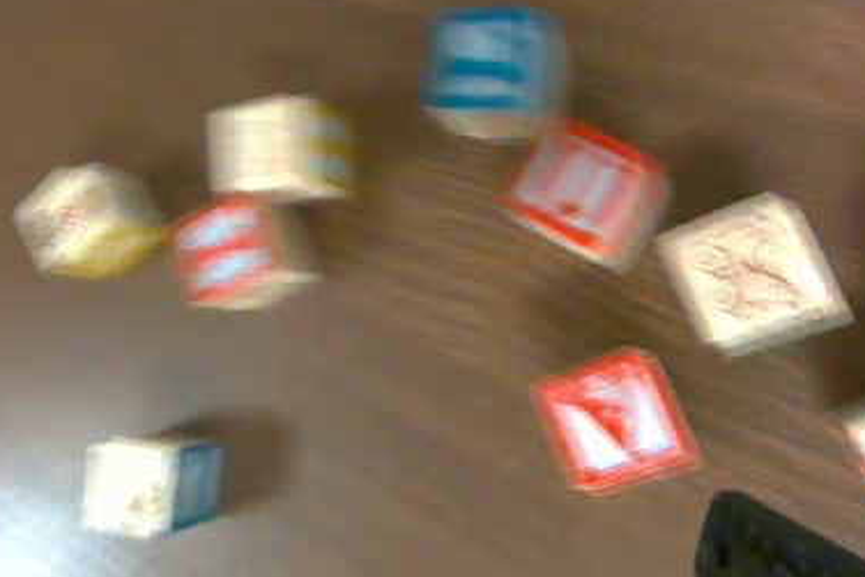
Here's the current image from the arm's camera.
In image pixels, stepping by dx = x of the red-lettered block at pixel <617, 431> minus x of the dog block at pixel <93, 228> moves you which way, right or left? right
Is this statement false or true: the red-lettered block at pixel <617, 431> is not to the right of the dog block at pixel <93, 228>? false
